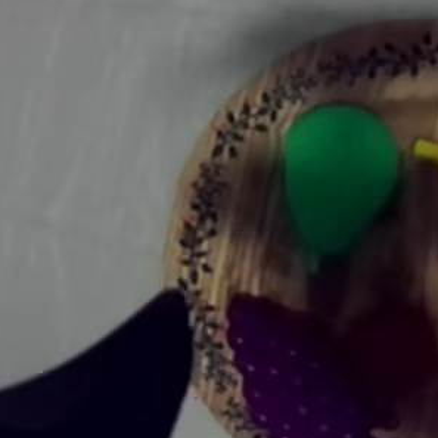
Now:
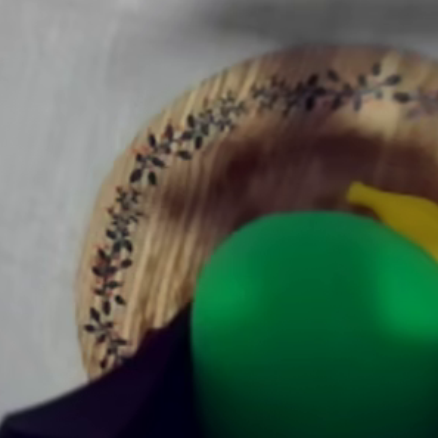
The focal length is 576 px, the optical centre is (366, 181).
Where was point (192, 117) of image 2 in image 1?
[266, 93]
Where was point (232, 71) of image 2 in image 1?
[299, 51]
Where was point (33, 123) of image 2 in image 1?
[116, 115]
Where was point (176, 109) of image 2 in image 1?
[251, 88]
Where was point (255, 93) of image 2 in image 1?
[322, 68]
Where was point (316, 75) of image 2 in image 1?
[375, 48]
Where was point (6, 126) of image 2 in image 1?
[90, 121]
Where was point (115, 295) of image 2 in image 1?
[202, 264]
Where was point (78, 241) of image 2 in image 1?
[163, 217]
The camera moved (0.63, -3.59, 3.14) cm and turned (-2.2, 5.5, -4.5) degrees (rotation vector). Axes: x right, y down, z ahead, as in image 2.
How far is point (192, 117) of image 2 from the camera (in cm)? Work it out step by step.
Match in image 1: (266, 93)
Lens distortion: too large to triangulate
Depth by eye ~ 29.7 cm
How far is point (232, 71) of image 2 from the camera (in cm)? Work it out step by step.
Match in image 1: (299, 51)
Lens distortion: too large to triangulate
Depth by eye ~ 29.5 cm
